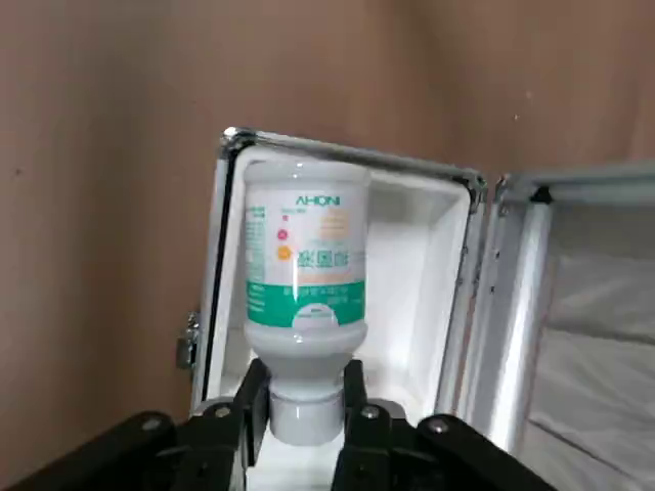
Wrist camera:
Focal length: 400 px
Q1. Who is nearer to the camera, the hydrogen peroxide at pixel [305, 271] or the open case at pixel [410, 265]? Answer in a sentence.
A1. Comparing the hydrogen peroxide at pixel [305, 271] and the open case at pixel [410, 265], the smaller distance from the camera belongs to the hydrogen peroxide.

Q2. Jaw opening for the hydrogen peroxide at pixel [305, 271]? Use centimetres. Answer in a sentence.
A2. The real width of the hydrogen peroxide at pixel [305, 271] is roughly 4.1 centimetres.

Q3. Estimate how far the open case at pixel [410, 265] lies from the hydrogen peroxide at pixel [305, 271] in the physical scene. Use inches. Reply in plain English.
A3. Straight-line distance, the hydrogen peroxide at pixel [305, 271] to the open case at pixel [410, 265]: 6.6 inches.

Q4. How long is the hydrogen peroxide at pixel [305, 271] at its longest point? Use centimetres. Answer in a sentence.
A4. The longest visible dimension of the hydrogen peroxide at pixel [305, 271] is 9.7 centimetres.

